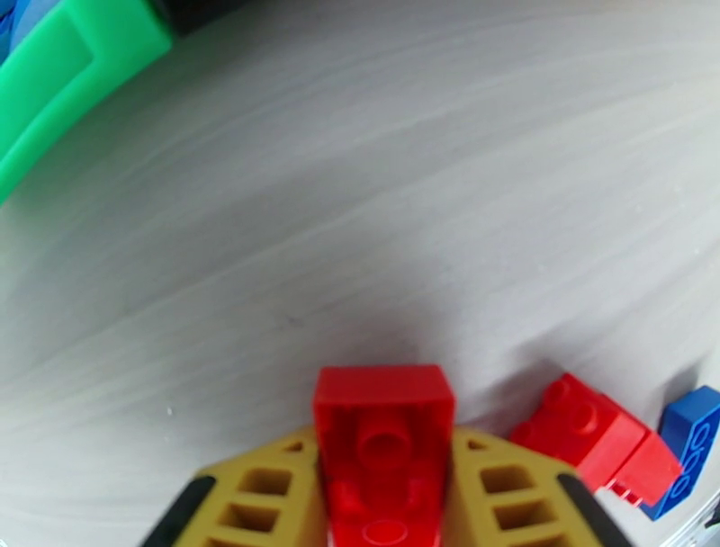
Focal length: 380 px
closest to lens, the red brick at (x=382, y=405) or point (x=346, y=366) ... the red brick at (x=382, y=405)
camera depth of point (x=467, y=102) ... 92 mm
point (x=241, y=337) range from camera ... 96 mm
